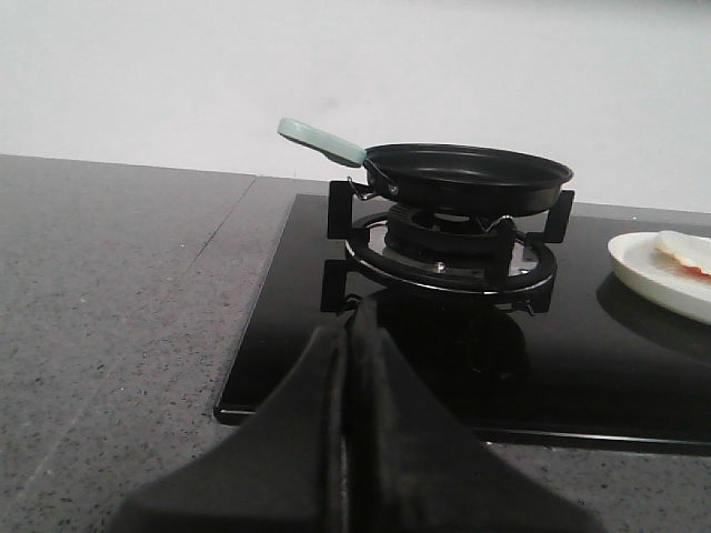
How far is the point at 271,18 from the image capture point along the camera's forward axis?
2.193 feet

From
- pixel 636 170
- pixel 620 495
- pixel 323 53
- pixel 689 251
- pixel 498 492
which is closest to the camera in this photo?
pixel 498 492

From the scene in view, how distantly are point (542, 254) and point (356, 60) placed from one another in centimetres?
36.0

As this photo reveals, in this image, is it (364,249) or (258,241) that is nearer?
(364,249)

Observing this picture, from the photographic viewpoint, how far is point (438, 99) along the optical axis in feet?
2.303

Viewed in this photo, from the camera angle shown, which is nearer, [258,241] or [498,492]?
[498,492]

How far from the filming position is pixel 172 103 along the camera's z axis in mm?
702

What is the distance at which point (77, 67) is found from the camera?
68.6cm

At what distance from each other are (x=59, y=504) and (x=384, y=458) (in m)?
0.184

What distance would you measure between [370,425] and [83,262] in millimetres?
386

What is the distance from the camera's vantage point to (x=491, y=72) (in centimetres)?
69.2

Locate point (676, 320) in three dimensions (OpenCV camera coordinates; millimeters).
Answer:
(227, 56, 390)

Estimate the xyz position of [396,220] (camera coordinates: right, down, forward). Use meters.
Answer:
(0.033, -0.018, 0.447)

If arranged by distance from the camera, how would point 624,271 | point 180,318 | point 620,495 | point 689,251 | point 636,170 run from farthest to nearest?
point 636,170
point 689,251
point 624,271
point 180,318
point 620,495

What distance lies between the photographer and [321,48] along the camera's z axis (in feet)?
2.232

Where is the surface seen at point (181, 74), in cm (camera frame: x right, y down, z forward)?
(-22.0, -21.0, 69.0)

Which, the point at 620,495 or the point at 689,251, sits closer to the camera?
the point at 620,495

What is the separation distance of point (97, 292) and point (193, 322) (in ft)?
0.263

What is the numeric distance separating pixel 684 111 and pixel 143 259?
67.7 centimetres

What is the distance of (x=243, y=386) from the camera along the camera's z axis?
0.895ft

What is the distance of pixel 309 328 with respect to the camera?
1.100 feet

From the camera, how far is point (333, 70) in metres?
0.689

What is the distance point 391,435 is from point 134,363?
249mm
